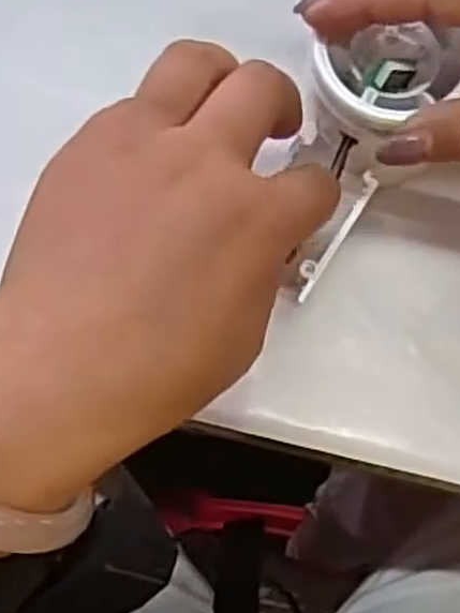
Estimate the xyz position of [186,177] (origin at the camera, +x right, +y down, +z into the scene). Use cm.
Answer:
(-1.2, -3.5, 22.6)

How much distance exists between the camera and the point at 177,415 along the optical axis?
236 mm

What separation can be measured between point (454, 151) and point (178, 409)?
0.386 ft

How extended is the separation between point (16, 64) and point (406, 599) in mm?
344

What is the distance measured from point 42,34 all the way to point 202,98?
131mm

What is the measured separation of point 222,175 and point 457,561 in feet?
1.062

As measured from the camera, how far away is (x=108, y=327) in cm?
21.4

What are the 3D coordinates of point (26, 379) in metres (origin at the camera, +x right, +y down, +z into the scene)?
(-0.051, 0.018, 0.212)

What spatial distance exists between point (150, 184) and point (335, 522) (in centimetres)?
58.5

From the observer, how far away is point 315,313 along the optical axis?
318 mm

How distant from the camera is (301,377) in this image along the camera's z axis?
1.037 feet

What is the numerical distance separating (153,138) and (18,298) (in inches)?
2.29

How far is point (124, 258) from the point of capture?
0.719 ft

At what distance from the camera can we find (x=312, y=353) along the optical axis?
1.041 feet

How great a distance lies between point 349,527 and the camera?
28.99 inches

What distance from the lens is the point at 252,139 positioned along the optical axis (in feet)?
0.805

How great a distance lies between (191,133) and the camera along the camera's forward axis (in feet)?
0.775

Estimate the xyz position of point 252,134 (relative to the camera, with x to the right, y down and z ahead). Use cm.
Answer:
(0.7, -5.1, 24.5)
